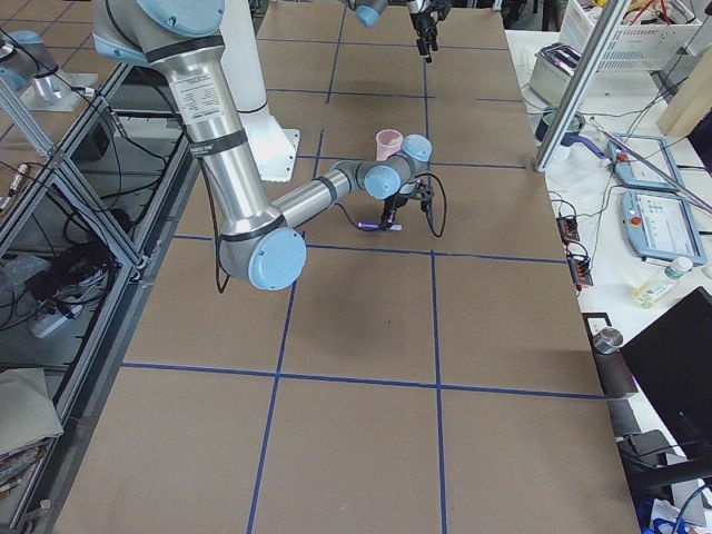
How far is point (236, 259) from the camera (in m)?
0.73
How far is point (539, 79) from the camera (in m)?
1.82
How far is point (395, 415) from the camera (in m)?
0.97
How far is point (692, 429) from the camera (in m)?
0.86
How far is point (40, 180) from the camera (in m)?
1.49
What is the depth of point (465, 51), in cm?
190.3
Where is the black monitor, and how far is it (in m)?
(671, 359), 0.854 m
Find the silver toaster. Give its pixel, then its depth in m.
(555, 65), 1.741 m
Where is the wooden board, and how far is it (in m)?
(693, 98), 1.588 m
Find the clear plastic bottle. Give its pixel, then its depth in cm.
(644, 296), 122.3 cm
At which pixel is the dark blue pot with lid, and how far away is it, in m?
(572, 136), 1.629 m
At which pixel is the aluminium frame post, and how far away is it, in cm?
(583, 82), 115.4 cm
